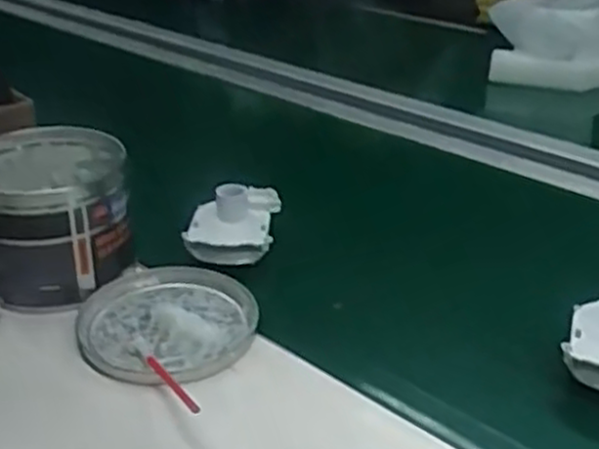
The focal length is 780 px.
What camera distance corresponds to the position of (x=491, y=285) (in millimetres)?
1043

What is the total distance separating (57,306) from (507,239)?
0.60m

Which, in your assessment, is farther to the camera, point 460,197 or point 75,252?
point 460,197

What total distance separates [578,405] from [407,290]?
289 millimetres

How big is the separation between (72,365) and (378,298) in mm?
736

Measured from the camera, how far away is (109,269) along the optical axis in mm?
587

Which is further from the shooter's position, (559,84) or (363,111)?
(559,84)

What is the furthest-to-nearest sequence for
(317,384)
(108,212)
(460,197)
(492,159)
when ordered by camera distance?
(460,197), (492,159), (108,212), (317,384)

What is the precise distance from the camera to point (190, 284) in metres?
0.61

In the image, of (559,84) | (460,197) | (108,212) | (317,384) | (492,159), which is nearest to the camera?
(317,384)

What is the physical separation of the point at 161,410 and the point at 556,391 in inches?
27.73

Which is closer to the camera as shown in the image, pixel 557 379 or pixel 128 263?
pixel 128 263

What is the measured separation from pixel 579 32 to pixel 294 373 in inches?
31.37

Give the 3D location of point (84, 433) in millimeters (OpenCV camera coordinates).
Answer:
(-133, 129, 478)

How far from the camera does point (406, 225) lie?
3.633ft

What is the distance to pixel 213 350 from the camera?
545mm

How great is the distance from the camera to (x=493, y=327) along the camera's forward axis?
3.575 feet

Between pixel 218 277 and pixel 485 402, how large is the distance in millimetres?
633

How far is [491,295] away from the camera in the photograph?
1053 millimetres

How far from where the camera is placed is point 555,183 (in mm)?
843

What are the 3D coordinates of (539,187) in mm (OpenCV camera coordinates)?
(259, -39, 855)

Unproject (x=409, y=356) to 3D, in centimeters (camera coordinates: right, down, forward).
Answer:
(16.5, 19.8, 118.0)

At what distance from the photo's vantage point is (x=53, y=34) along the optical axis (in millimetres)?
1231
